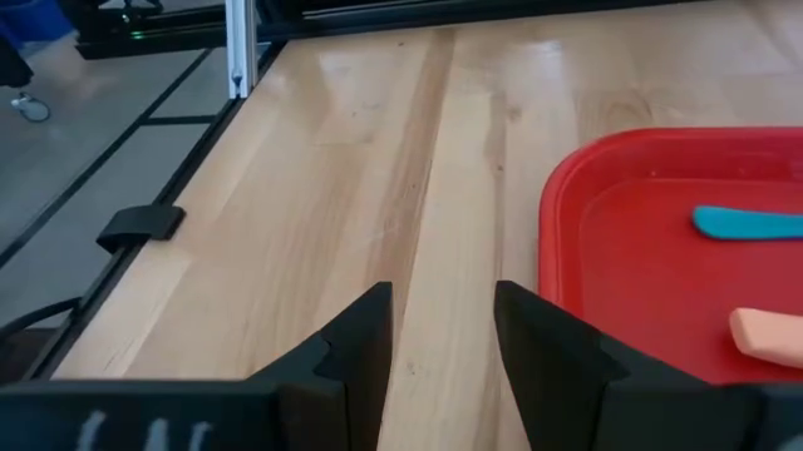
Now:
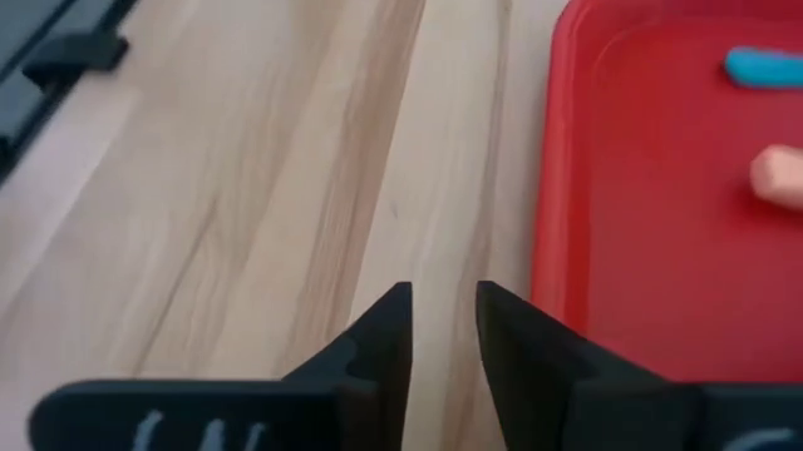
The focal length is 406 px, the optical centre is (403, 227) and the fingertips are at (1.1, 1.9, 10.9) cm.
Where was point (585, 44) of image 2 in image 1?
[569, 203]
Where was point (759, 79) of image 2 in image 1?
[724, 232]
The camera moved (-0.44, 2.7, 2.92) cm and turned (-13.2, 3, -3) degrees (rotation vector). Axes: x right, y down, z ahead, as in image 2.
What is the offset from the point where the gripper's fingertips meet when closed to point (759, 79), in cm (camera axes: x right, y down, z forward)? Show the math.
Match in image 1: (724, 232)
Lens distortion: small
With the camera's turn undone = (724, 232) rotated by (13.2, -3, 3) degrees = (698, 155)
Parallax in y = 155 - 79 = 76 px
Pixels from centre = 155 - 227 = -72 px
Depth = (focal length × move down - pixels from centre × move ahead) / parallax = (406 × 2.7 - (-72) × 2.92) / 76 = (1096.2 - (-210.24)) / 76 = 1306.44 / 76 = 17.2 cm
Right of the camera ≈ 15.3 cm
Down from the camera ≈ -6.4 cm
Offset = (right, down, depth) - fingertips = (15.3, -6.4, 17.2) - (1.1, 1.9, 10.9) = (14.2, -8.3, 6.3) cm
Between the fingers? no
